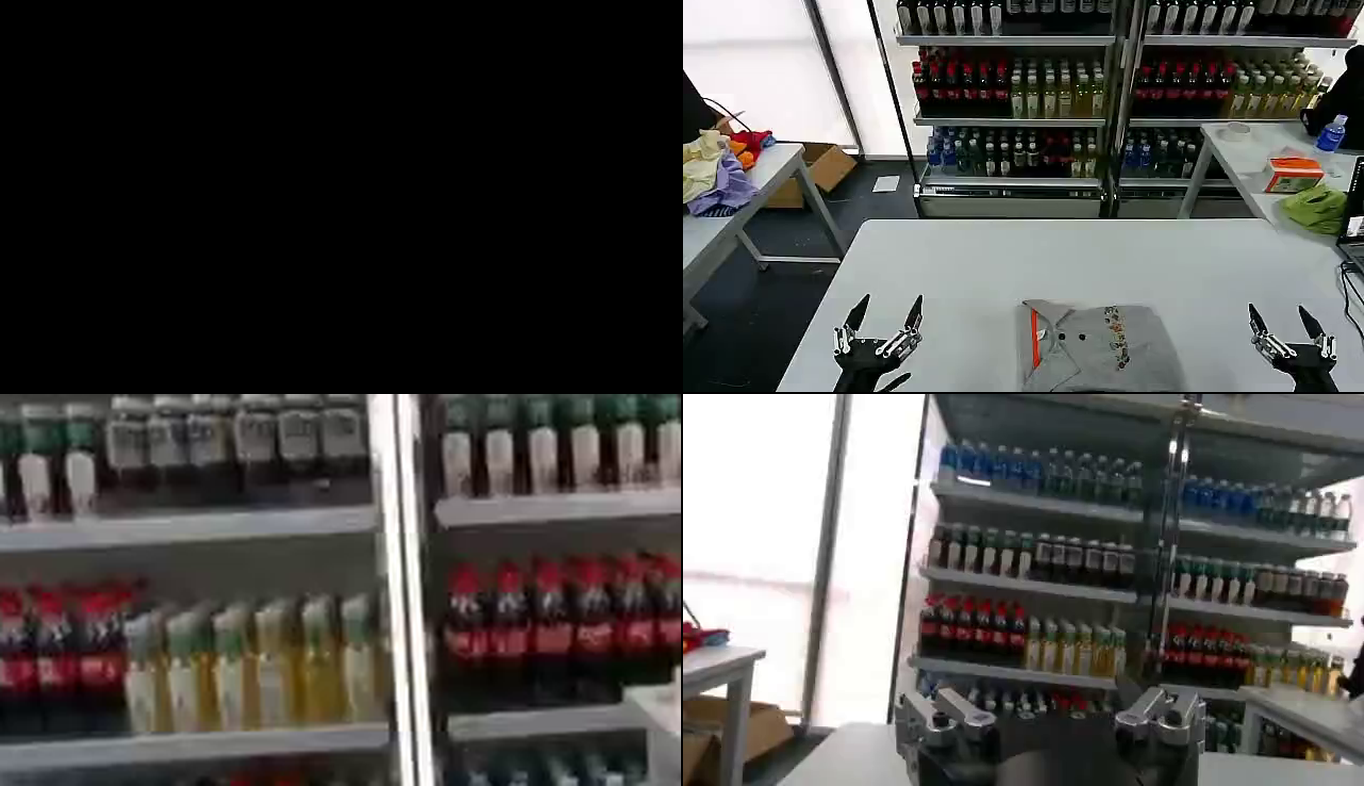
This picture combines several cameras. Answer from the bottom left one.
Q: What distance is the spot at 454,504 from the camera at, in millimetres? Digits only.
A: 1349
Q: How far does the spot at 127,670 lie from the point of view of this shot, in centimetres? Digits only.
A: 144.7
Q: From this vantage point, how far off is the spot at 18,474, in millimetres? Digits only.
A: 1500
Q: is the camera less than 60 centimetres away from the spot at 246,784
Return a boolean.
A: false
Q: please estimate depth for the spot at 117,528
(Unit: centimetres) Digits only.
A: 144.2
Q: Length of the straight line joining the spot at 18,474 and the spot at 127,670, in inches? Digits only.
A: 14.7
